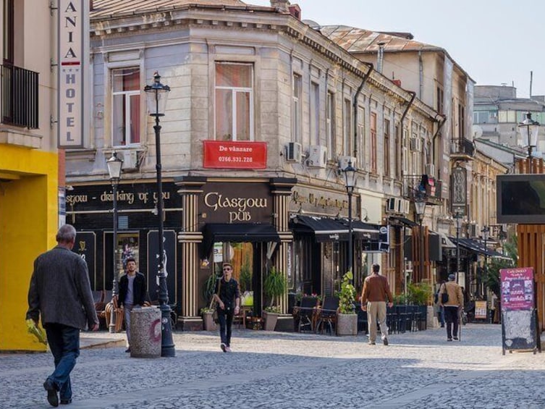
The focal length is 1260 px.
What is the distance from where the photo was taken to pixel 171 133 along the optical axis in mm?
32662

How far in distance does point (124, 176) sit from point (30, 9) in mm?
12649

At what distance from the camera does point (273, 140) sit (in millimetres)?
33187

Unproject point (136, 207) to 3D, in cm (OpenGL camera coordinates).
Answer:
(-360, -8, -3338)

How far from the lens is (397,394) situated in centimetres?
1440

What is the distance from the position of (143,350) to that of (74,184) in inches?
560

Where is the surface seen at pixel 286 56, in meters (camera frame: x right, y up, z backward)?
(0.37, 3.99, -34.09)

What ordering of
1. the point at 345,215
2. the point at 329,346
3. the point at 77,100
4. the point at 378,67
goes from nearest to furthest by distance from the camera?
the point at 77,100
the point at 329,346
the point at 345,215
the point at 378,67

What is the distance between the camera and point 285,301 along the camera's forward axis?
33312mm

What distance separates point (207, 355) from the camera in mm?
22315

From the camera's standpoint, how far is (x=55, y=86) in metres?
21.7

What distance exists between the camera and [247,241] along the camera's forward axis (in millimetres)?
32220

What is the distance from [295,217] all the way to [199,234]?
322cm

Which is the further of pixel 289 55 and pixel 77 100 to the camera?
pixel 289 55

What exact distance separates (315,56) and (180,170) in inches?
264

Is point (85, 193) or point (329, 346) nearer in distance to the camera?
point (329, 346)

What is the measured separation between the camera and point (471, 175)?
212 ft

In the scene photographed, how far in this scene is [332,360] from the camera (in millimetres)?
21451

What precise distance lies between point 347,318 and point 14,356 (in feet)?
42.3

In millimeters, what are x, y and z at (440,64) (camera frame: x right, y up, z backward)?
(7403, 6159, -55610)

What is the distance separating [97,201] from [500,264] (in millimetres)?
24782

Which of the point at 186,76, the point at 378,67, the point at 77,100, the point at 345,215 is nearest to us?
the point at 77,100

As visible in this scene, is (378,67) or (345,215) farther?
(378,67)
